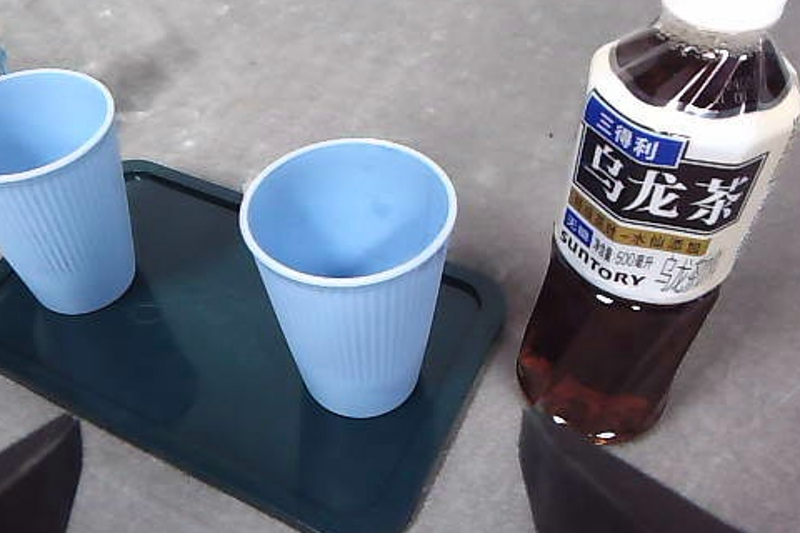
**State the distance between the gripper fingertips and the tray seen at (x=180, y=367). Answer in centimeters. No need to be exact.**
25 centimeters.

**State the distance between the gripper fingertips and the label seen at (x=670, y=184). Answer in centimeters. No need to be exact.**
16 centimeters.

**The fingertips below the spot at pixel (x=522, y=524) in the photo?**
No.

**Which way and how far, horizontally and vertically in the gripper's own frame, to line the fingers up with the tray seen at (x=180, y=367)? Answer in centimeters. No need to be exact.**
Left by 6 centimeters, then down by 11 centimeters.

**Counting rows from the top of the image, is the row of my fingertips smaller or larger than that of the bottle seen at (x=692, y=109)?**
Larger.

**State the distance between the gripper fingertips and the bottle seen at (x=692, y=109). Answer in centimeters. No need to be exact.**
16 centimeters.

